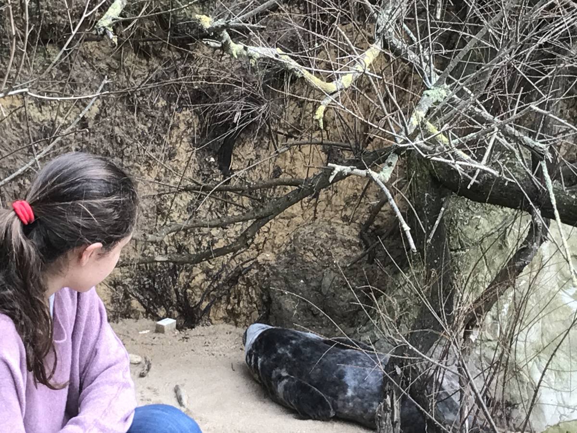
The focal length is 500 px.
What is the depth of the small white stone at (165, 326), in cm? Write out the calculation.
Edge pixels: (155, 325), (176, 325)
Real size ≈ 20.0 cm
Size in the image = 176 - 155 = 21 px
Depth = focal length × real size / size in the image = 500 × 20.0 / 21 = 476.2 cm
